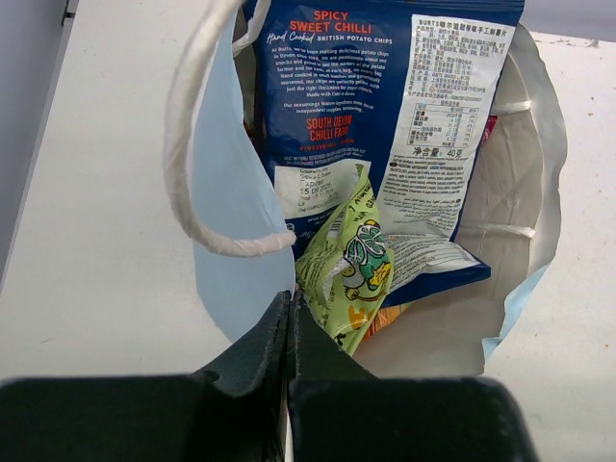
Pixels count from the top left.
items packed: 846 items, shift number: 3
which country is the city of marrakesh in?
morocco
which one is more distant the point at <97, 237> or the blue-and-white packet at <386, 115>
point at <97, 237>
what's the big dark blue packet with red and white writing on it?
a bag of potato chips
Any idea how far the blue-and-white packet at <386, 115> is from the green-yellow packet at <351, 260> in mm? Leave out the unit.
74
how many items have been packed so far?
846 items
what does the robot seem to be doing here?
it seems to be handling snack packets in a paper gift bag.
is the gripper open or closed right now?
it looks closed
